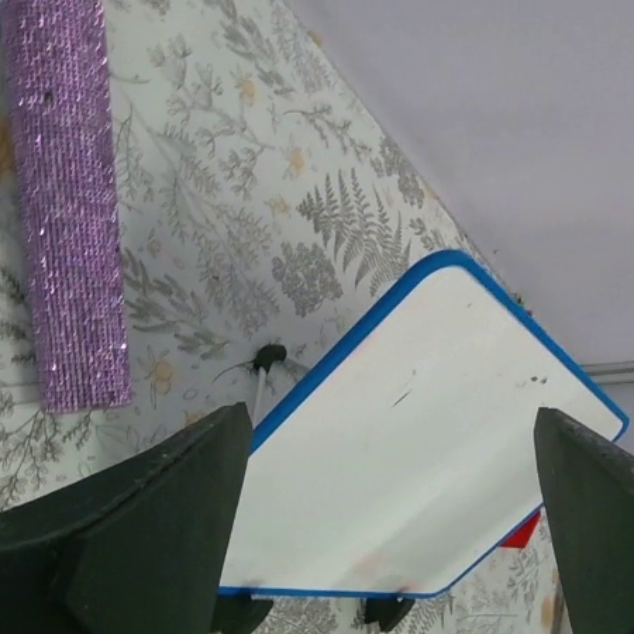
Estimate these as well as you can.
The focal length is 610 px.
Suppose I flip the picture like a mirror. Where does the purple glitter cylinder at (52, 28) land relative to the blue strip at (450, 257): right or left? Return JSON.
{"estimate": "right"}
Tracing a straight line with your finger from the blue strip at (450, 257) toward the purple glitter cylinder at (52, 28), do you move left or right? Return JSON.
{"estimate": "left"}
